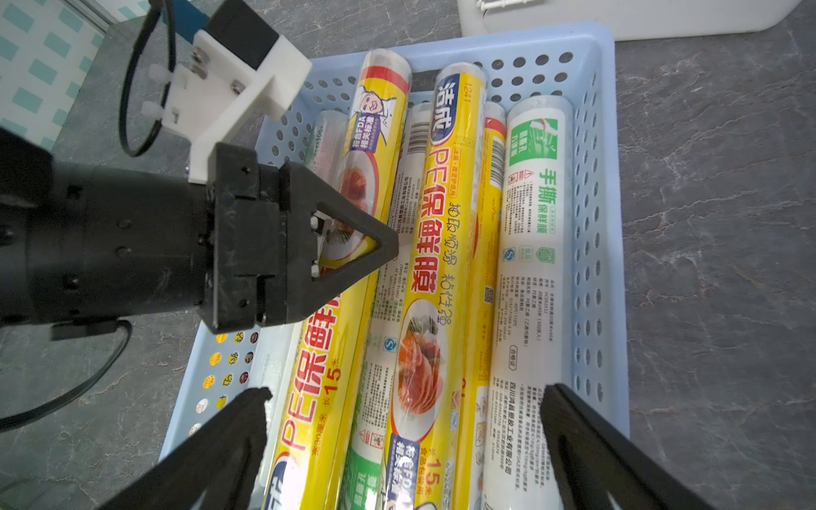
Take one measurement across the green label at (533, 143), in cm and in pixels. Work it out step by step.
Physical size ≈ 3.0 cm
Edges: (533, 119), (533, 158)
Size in pixels = 158 − 119 = 39 px
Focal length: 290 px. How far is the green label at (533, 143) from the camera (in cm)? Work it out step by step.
Depth = focal length × physical size ÷ size in pixels = 290 × 3.0 ÷ 39 = 22.3 cm
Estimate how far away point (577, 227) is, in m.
0.193
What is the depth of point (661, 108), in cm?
23.5
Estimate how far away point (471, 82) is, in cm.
20.6
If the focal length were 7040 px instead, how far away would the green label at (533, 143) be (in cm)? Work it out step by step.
Depth = focal length × physical size ÷ size in pixels = 7040 × 3.0 ÷ 39 = 541.5 cm
